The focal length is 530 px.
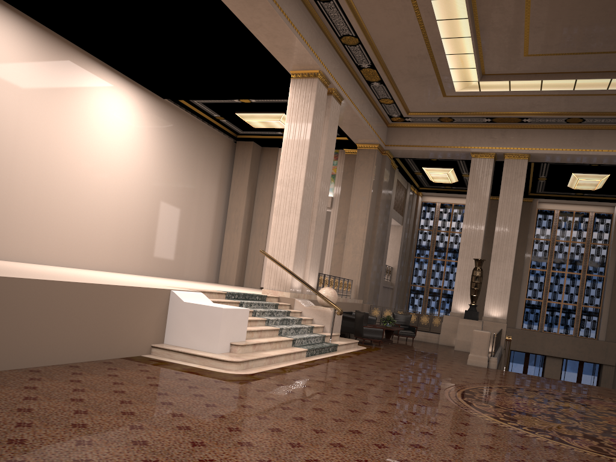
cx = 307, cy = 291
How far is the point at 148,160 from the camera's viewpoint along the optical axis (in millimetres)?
15772

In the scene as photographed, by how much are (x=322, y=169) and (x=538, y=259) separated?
1392cm

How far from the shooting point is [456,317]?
56.0 ft

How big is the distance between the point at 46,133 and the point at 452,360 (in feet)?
36.0

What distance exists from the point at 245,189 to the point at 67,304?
14.0 metres

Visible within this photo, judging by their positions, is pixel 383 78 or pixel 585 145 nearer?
pixel 383 78

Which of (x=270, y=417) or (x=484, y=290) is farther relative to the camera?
(x=484, y=290)

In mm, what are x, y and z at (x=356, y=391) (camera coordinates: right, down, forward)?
(629, 1300, 6885)

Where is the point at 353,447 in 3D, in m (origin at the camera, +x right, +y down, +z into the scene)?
(0.37, 1.28, 4.36)

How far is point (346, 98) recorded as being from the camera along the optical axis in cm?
1409

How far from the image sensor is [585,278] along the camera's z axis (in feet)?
74.0

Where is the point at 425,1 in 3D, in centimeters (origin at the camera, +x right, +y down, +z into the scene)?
(237, -587, 1072)

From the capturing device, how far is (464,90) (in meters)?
14.8

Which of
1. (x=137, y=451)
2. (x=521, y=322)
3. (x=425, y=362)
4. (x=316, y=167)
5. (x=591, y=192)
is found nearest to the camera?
(x=137, y=451)

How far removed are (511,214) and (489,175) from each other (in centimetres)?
146

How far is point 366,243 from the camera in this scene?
1798 cm

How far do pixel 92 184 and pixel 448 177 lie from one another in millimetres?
13273

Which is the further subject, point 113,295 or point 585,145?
point 585,145

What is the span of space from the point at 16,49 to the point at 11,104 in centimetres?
117

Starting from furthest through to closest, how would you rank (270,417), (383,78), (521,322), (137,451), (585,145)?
(521,322) > (585,145) > (383,78) > (270,417) > (137,451)

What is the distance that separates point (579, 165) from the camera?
58.2 feet

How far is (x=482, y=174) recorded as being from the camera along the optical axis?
1721cm

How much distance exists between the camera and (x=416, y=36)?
40.0 feet
